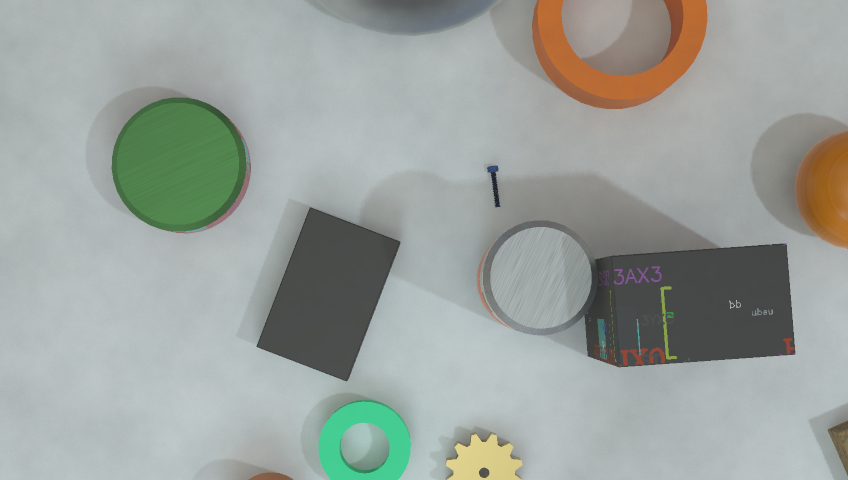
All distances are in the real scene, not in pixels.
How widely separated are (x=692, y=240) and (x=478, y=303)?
14.5 cm

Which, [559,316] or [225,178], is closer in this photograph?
[559,316]

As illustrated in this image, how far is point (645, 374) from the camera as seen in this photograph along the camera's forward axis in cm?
100.2

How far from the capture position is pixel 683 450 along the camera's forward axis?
100.0cm

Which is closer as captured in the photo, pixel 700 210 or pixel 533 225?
pixel 533 225

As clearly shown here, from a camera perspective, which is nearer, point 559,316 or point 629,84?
point 559,316

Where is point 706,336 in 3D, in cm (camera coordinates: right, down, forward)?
(15.4, 5.3, 84.2)

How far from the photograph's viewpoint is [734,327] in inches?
33.16

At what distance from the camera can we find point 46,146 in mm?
1006

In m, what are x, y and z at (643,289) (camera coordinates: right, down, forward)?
(0.120, 0.027, 0.843)

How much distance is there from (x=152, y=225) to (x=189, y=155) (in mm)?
50

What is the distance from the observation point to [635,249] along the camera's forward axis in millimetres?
1005

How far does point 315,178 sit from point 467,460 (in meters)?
0.21

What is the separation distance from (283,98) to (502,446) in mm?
266

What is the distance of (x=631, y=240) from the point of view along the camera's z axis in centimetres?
100.5

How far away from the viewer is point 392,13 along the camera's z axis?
0.99m

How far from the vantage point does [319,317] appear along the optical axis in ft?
3.21
